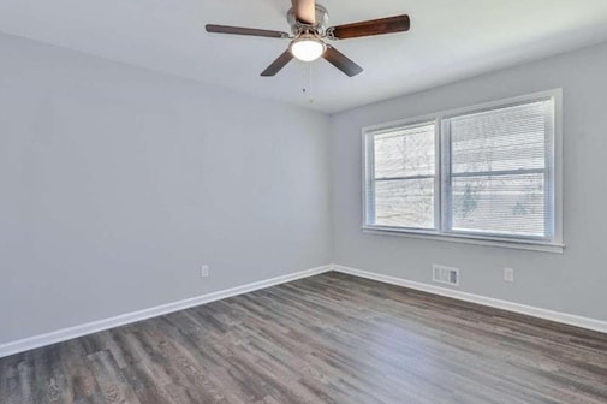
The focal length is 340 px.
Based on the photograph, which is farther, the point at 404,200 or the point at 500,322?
the point at 404,200

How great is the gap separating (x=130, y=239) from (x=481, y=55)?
371 centimetres

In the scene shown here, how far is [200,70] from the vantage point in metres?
3.34

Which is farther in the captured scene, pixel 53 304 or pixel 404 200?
pixel 404 200

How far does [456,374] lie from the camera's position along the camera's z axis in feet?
7.55

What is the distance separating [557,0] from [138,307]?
419 cm

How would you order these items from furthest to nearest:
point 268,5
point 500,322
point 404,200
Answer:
point 404,200 > point 500,322 > point 268,5

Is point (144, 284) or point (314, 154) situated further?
point (314, 154)

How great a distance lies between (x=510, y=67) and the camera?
3.34 metres

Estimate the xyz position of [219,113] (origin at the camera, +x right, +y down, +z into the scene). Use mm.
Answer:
(-978, -1031, 3872)

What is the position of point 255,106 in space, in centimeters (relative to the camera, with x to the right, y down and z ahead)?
(-61, -122, 422)

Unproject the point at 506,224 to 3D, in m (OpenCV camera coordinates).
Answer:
(2.06, 0.22, 3.46)

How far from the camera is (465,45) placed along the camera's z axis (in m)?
2.82

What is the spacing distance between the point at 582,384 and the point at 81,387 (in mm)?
3165

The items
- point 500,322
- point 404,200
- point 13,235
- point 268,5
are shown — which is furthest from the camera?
point 404,200

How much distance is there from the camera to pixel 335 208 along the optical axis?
5.21 metres

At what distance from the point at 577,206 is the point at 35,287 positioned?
4.66m

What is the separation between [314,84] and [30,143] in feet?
8.94

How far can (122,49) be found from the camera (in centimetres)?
287

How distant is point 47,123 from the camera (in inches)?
109

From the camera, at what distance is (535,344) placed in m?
2.70

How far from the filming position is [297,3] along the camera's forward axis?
1743 millimetres

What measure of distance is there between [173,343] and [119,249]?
104 cm
